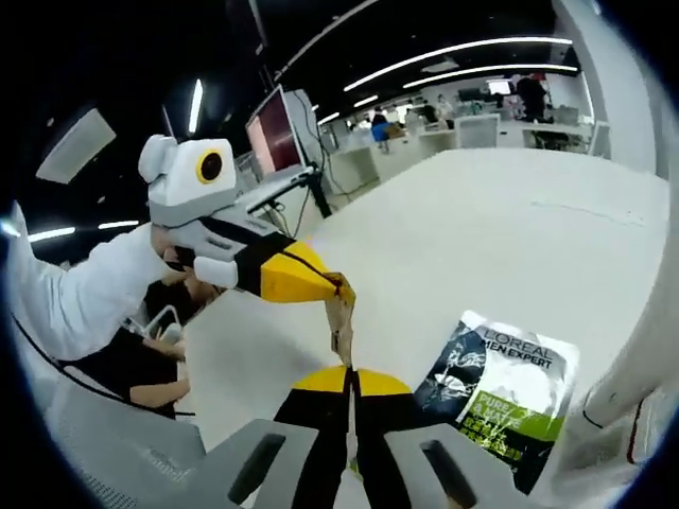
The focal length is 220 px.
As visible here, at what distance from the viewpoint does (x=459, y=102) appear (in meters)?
3.15

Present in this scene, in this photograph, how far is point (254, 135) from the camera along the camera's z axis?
63.5 cm

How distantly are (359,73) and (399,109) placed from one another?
1241mm

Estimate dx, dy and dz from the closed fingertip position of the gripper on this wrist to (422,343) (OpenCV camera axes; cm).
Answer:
(4.9, 1.4, 5.2)

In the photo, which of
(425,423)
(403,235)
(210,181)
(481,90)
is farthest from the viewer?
(481,90)

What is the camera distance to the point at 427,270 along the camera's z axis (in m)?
0.26

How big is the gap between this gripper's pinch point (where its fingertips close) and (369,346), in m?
0.07

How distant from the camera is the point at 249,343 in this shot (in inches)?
10.12

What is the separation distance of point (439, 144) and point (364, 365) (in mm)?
2675

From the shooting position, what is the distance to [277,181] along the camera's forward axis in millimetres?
556

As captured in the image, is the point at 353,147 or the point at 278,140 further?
the point at 353,147

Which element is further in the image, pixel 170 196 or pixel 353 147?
pixel 353 147

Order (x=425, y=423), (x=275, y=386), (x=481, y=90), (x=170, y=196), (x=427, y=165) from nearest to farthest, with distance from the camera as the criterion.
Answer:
1. (x=425, y=423)
2. (x=170, y=196)
3. (x=275, y=386)
4. (x=427, y=165)
5. (x=481, y=90)

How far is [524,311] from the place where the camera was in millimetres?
157

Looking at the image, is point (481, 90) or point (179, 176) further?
point (481, 90)

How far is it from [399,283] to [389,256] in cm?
6.6

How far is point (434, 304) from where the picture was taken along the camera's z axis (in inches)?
8.34

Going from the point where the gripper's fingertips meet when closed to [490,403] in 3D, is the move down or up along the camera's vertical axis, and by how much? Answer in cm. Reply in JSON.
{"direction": "down", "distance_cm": 3.9}

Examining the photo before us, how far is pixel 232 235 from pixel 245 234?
1.4 cm

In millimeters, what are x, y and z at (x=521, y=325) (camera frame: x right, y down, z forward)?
(145, 53, 148)

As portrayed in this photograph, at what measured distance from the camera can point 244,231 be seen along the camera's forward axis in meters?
0.16

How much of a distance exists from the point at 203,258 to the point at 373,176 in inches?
147.62

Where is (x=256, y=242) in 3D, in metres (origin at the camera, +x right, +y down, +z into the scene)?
(-0.072, -0.016, 0.156)

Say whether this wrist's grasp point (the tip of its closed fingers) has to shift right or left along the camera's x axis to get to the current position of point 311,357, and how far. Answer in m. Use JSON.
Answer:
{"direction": "left", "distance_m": 0.053}

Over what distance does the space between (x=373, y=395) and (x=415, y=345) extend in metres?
0.11

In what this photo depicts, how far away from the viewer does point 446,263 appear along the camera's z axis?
0.846 ft

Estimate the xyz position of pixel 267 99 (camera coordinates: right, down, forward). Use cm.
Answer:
(-23.4, -45.2, 46.0)
